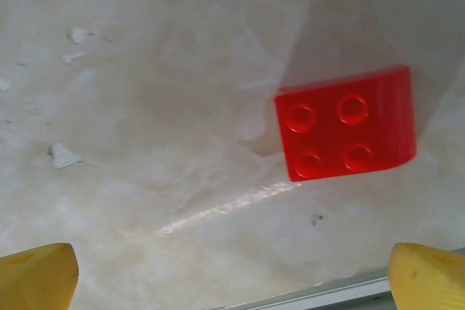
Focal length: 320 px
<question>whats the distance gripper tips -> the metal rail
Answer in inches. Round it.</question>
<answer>3 inches</answer>
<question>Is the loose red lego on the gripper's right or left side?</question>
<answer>right</answer>
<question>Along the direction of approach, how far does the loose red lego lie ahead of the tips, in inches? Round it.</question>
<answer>1 inch</answer>
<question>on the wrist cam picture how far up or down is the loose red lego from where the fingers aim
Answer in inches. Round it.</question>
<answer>up: 1 inch</answer>
